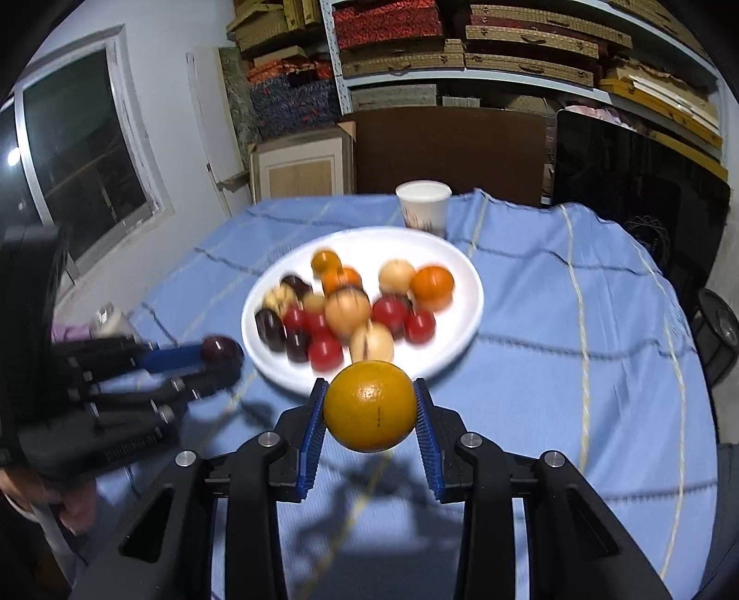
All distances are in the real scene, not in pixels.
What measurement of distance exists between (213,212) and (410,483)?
5.188 feet

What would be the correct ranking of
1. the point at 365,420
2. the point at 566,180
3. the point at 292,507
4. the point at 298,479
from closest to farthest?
the point at 298,479 → the point at 365,420 → the point at 292,507 → the point at 566,180

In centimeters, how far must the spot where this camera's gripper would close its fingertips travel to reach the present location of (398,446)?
10.4

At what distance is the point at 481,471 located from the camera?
64 mm

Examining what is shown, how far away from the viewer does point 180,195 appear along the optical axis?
1095 millimetres

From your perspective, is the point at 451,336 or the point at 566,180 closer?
the point at 451,336

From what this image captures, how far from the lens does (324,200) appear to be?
0.59m

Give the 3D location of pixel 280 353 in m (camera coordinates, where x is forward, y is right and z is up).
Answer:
(0.275, -0.092, -0.039)

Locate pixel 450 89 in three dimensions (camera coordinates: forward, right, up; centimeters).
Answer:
(89.1, 33.5, 95.7)

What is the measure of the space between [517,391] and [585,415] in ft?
0.23

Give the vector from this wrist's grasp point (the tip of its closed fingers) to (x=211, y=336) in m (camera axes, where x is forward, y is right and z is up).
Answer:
(0.037, -0.106, 0.022)

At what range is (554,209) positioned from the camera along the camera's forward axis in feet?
1.36

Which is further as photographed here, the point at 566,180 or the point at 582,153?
the point at 566,180

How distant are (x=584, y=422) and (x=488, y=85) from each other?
127.0 centimetres

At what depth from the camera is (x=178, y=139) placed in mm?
950

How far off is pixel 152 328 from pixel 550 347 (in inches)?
21.33

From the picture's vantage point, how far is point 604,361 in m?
0.22

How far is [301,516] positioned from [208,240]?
56.8cm

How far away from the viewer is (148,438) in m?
0.08

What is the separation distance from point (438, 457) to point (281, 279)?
287 millimetres

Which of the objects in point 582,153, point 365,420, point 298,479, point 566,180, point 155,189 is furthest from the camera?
point 155,189

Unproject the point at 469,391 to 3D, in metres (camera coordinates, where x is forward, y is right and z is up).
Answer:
(0.231, 0.085, -0.067)

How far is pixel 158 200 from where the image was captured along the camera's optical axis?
1.03m

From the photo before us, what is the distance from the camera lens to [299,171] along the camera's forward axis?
1.26 m

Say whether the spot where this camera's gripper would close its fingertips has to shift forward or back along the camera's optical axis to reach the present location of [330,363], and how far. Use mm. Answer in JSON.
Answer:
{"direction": "forward", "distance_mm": 116}

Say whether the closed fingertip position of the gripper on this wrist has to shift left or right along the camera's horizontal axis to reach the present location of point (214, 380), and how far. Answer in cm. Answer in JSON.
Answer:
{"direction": "left", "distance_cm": 9.5}
